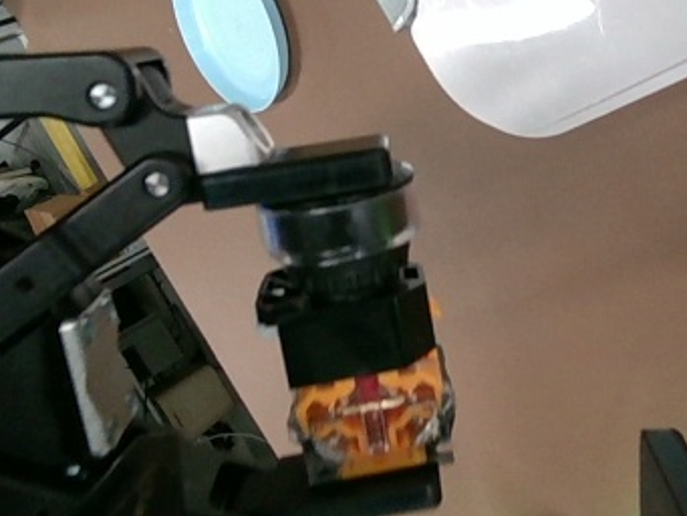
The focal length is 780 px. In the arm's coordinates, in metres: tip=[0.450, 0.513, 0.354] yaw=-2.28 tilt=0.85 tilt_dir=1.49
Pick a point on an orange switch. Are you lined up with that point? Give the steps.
Orange switch: pixel (347, 321)
Going straight down, the gripper lands at: (428, 430)
Error right in the image ≈ -0.018 m
Error up in the image ≈ 0.023 m
Image right, in the arm's axes = (cos(yaw), sin(yaw)) = (cos(-2.28), sin(-2.28)) = (-0.651, -0.759)
Image up, in the arm's axes = (-sin(yaw), cos(yaw)) = (0.759, -0.651)
Move = error right × image right + error up × image up = -0.018 × (-0.651, -0.759) + 0.023 × (0.759, -0.651) = (0.029, -0.001) m
Target = tip + move = (0.450, 0.513) + (0.029, -0.001) = (0.479, 0.512) m
Distance to move = √(0.029² + (-0.001)²) = 0.029 m
Lined up (within 0.02 m)? 0.029 ≥ 0.02, so no
